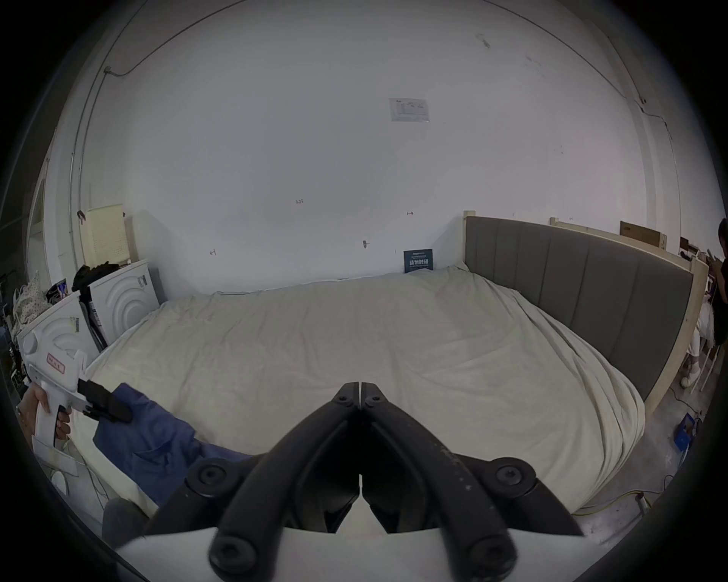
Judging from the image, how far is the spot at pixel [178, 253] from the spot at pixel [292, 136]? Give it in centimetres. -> 110.4 cm
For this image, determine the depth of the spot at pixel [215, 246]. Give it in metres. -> 1.142 m
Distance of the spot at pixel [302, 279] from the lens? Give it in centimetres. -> 124.8 cm
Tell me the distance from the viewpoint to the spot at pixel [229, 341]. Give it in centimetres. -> 62.6 cm
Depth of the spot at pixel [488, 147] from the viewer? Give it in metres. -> 1.012 m
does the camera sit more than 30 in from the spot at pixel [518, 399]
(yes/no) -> No
